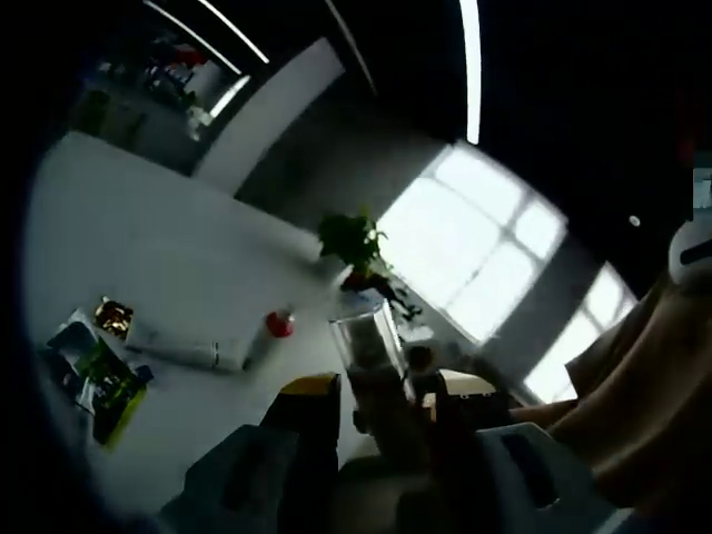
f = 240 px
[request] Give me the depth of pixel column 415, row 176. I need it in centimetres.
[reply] around 250.7 cm
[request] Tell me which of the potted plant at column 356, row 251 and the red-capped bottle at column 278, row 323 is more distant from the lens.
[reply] the potted plant
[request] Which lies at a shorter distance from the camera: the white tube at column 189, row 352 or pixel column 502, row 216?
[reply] the white tube at column 189, row 352
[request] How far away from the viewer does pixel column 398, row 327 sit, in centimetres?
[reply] around 126.1 cm
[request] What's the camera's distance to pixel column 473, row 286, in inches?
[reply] around 89.1 in
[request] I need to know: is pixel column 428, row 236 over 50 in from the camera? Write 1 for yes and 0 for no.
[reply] 1
